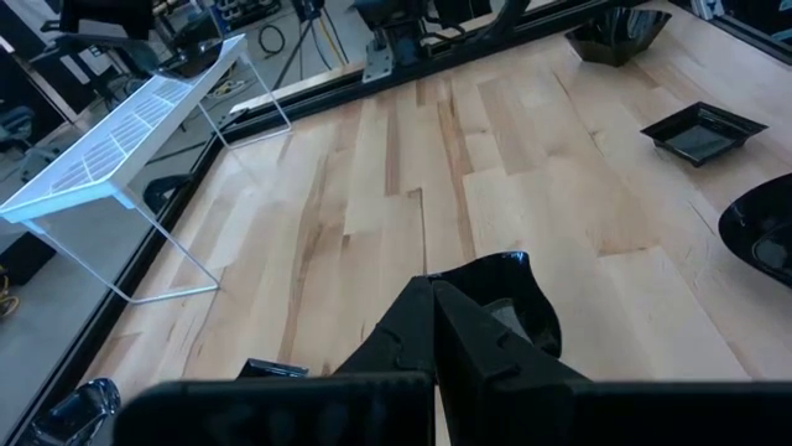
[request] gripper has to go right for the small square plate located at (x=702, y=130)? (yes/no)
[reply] Yes.
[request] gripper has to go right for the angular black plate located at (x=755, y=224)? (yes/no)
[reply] Yes.
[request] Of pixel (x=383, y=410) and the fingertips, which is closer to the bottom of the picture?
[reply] Pixel (x=383, y=410) is nearer the bottom of the picture than the fingertips.
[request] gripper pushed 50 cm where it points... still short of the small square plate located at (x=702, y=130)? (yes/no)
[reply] No.
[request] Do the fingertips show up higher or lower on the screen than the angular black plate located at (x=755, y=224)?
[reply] The fingertips are lower in the image.
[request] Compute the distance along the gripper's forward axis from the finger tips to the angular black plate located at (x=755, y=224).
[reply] 5.6 in more.
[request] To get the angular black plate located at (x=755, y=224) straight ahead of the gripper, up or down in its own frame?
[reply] Move down.
